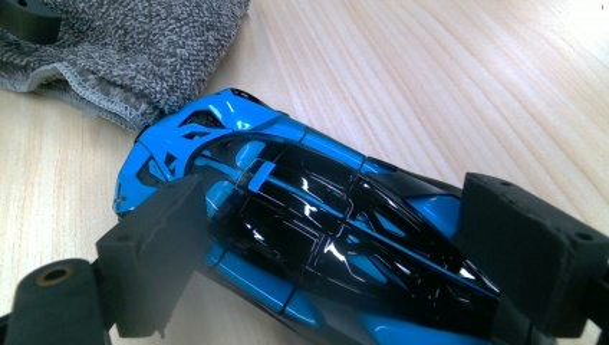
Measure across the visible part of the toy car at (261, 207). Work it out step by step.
Physical span ~ 13.1 cm
Opposite edges: (132, 149), (495, 312)
Span in pixels = sqrt((495 - 132)**2 + (312 - 149)**2) = 398 px
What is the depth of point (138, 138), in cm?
12.7
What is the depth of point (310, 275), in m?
0.089
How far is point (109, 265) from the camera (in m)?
0.058
